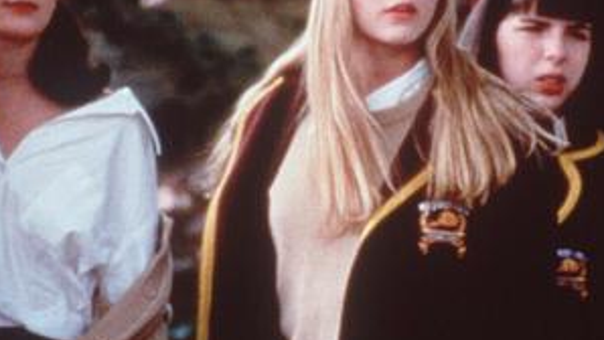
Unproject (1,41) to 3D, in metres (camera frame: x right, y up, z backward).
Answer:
(-0.48, 0.21, -6.34)

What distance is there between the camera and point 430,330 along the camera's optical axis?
6052mm

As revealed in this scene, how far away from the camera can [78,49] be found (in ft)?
21.3

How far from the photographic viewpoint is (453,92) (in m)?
6.20

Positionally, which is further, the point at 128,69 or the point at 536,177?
the point at 128,69

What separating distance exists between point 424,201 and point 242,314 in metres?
0.37

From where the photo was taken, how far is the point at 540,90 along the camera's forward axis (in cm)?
679

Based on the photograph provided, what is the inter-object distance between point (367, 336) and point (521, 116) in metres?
0.44

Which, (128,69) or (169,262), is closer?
(169,262)

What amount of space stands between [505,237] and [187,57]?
457 inches

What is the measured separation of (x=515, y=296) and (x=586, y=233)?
0.95ft

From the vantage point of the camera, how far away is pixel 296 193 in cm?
627

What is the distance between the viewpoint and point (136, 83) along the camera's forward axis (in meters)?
17.5

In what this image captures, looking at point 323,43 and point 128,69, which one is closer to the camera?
point 323,43

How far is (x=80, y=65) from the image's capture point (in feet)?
21.1

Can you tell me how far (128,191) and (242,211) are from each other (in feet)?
0.62

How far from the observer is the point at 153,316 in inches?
247

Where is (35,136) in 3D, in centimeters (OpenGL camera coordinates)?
(-42, 5, -625)

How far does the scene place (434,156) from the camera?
241 inches

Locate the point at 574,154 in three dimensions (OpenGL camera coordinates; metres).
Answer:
(0.44, 0.02, -6.42)

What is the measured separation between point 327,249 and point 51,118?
1.64 ft
